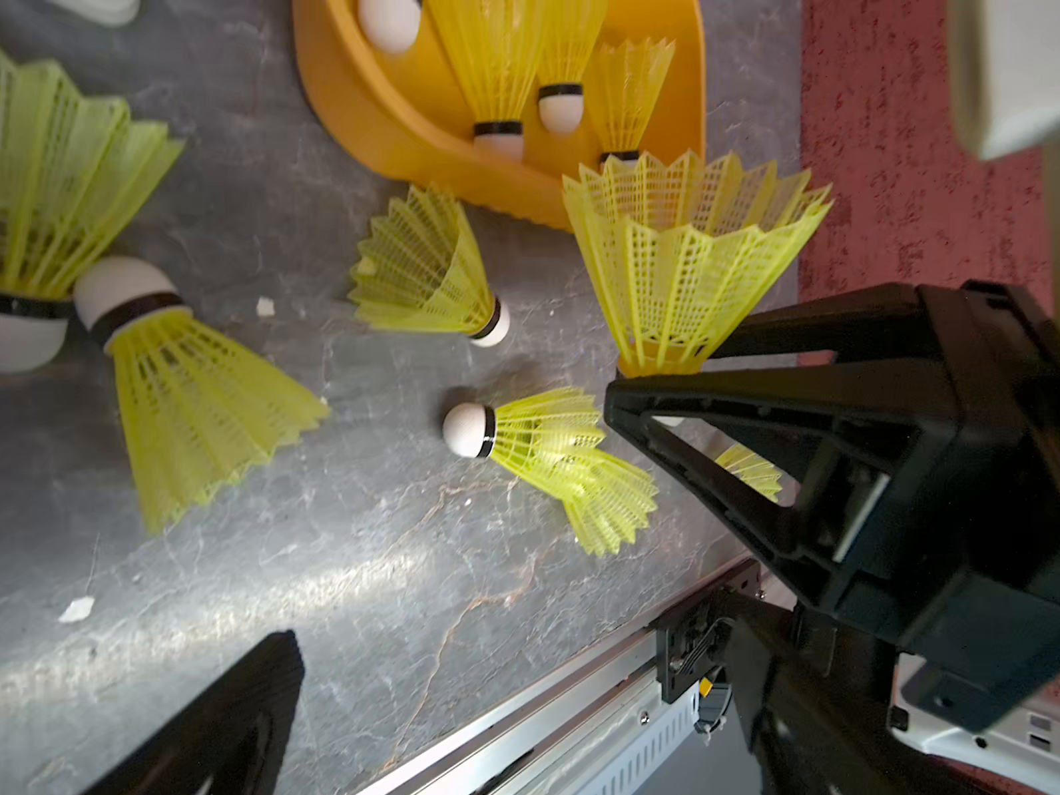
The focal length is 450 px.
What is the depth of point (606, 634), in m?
0.342
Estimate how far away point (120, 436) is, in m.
0.156
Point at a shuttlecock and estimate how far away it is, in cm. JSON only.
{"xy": [213, 409], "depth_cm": 13.3}
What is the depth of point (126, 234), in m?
0.157
